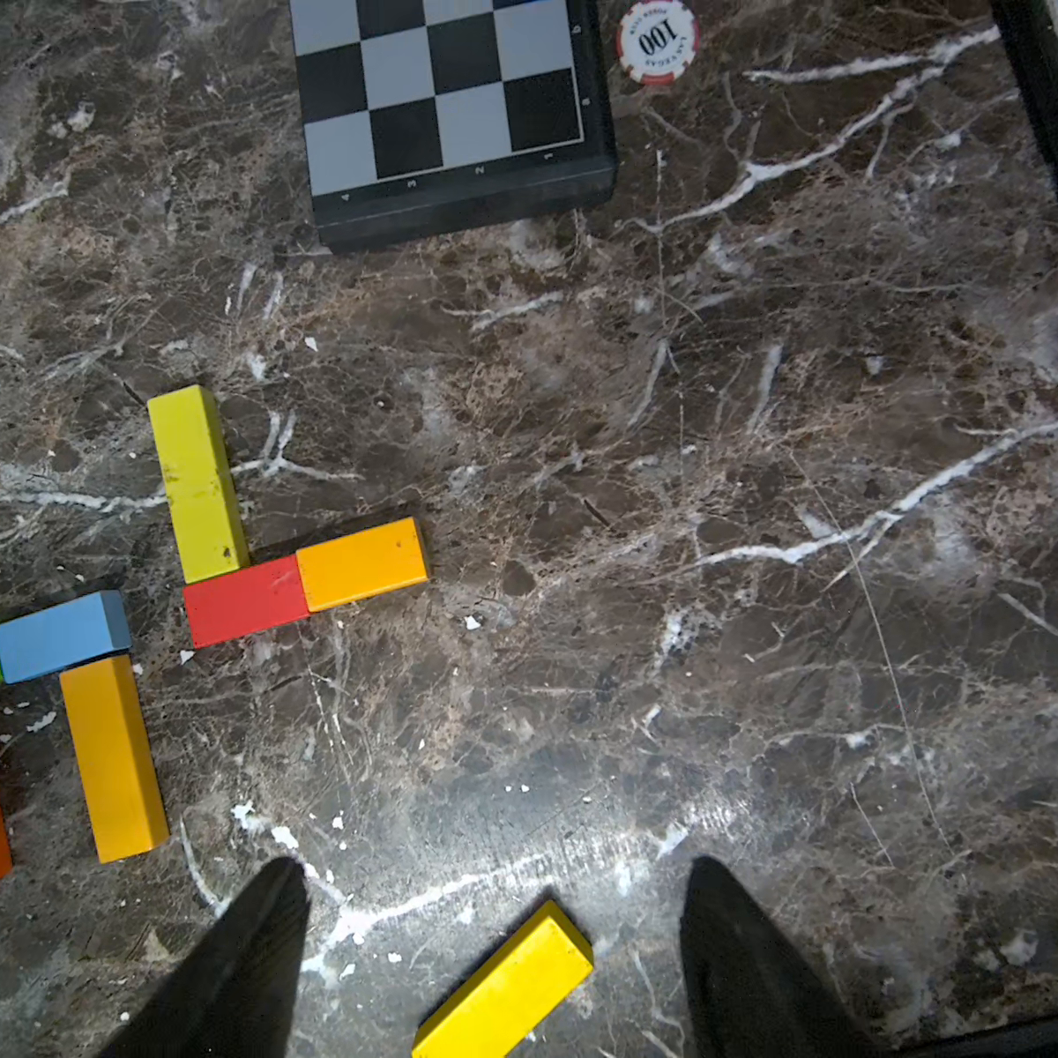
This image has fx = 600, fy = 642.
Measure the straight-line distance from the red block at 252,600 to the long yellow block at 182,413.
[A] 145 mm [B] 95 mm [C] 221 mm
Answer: B
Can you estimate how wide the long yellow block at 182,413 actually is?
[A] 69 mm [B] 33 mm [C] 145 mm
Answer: B
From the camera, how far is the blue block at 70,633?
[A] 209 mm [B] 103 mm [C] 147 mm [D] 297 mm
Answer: D
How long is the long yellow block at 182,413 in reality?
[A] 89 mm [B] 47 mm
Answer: A
